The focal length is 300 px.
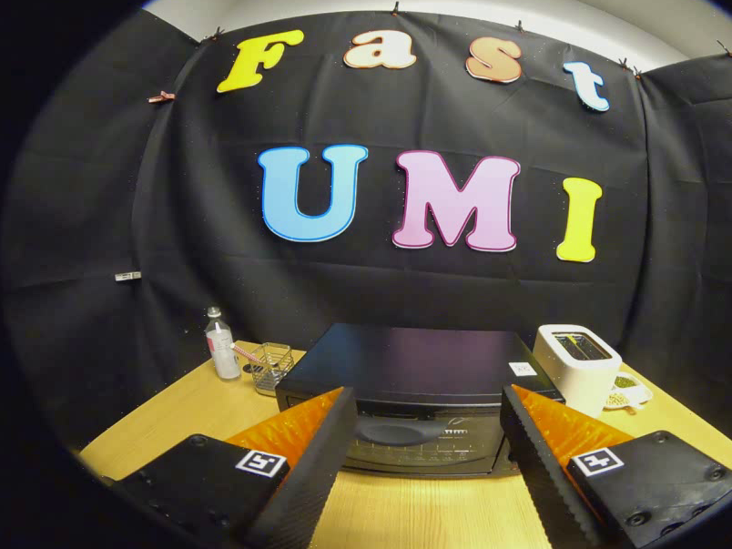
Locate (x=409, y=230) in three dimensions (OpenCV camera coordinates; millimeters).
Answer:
(117, -139, 810)

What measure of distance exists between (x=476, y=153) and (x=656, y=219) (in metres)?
0.76

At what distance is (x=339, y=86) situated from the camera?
750 millimetres

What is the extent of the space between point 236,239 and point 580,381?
923 millimetres

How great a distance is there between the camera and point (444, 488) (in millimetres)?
290

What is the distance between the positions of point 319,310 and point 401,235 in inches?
13.48

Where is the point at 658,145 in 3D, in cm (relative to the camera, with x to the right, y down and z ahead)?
(108.0, -58.9, 60.6)

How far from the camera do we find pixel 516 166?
0.74 metres

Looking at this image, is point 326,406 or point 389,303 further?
point 389,303

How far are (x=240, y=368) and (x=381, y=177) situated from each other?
2.253ft

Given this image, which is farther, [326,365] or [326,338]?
[326,338]

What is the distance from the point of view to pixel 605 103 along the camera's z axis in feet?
2.14

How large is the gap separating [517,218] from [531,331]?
1.362ft

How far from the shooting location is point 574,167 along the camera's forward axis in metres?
0.72

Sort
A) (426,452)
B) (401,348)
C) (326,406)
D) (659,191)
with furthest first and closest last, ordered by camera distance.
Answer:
(659,191)
(401,348)
(426,452)
(326,406)

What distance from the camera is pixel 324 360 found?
1.210 feet

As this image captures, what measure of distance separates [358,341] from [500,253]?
22.41 inches

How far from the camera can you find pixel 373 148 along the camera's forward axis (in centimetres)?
78.0

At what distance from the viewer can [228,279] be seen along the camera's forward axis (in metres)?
0.84

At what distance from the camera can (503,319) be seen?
32.37 inches

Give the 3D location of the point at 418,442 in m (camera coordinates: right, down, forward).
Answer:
(0.042, 0.193, 0.250)

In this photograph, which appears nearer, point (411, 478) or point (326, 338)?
point (411, 478)

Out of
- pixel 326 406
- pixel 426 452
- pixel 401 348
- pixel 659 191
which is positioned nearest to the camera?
pixel 326 406
